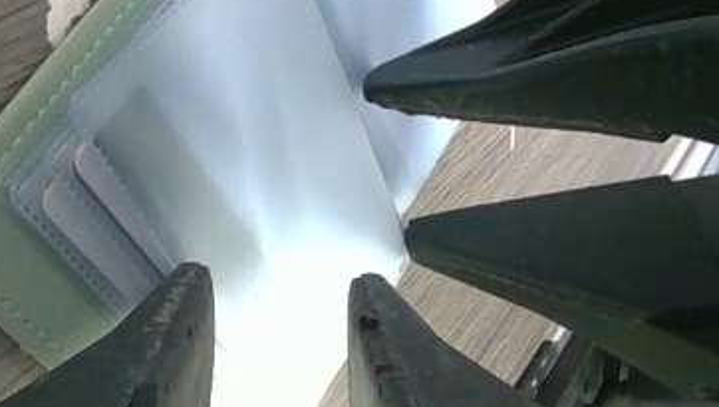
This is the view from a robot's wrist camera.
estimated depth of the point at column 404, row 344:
10 centimetres
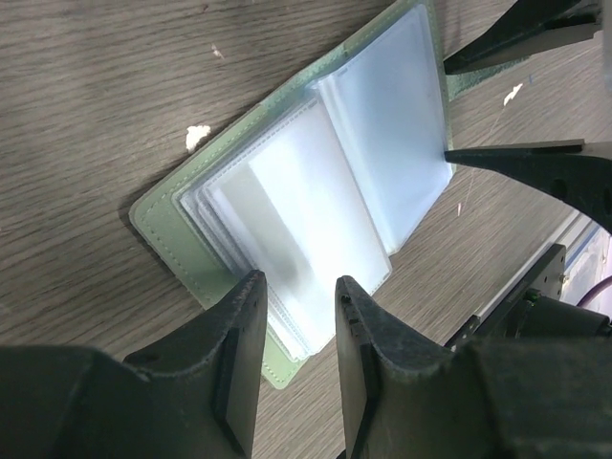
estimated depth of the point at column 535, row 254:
38 centimetres
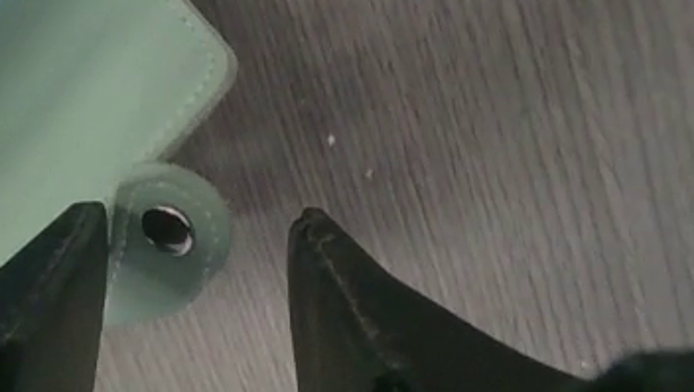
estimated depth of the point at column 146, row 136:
19 centimetres
